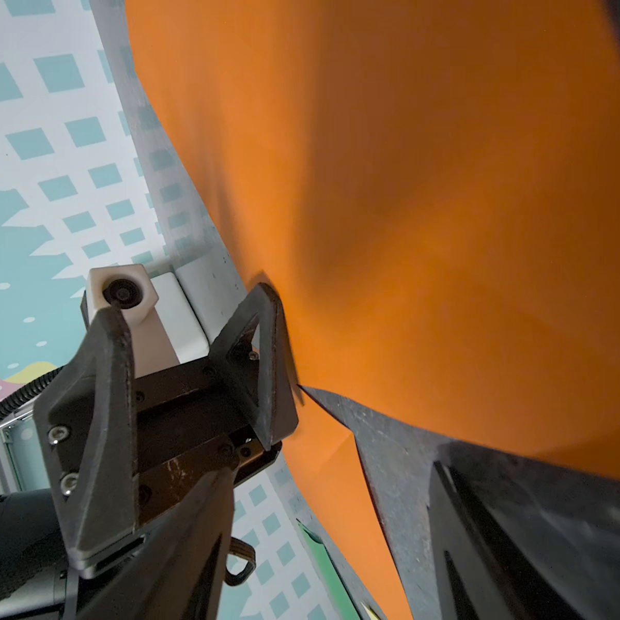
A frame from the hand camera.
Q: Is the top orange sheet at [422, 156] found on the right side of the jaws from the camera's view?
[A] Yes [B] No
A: A
